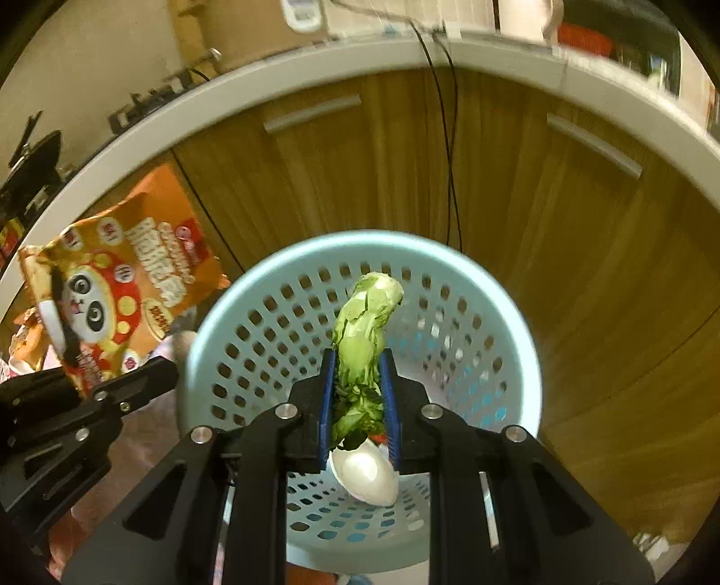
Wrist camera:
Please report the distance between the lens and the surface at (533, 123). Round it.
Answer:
27 cm
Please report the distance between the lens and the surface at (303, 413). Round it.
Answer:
8 cm
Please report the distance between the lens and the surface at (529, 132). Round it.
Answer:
29 cm
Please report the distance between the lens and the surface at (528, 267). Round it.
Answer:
43 cm
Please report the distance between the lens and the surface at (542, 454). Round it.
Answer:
5 cm
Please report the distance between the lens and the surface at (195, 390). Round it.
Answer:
18 cm
